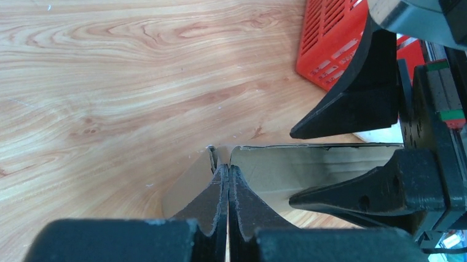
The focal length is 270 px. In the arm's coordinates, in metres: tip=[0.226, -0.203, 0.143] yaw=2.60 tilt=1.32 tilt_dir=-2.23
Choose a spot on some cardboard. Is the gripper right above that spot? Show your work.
Cardboard: at (282, 168)
Where the gripper would land: (181, 197)
Offset right in the picture ≈ 0.039 m
Offset up in the picture ≈ 0.007 m
Picture right, in the arm's axes = (cos(yaw), sin(yaw)) = (cos(2.60), sin(2.60)) = (-0.857, 0.516)
Picture up, in the arm's axes = (-sin(yaw), cos(yaw)) = (-0.516, -0.857)
Move = offset right × picture right + offset up × picture up = 0.039 × (-0.857, 0.516) + 0.007 × (-0.516, -0.857) = (-0.037, 0.014) m
Target = tip + move = (0.226, -0.203) + (-0.037, 0.014) = (0.189, -0.189) m
Length of the move = √((-0.037)² + 0.014²) = 0.040 m
Lined up (within 0.02 m)? 0.040 ≥ 0.02, so no
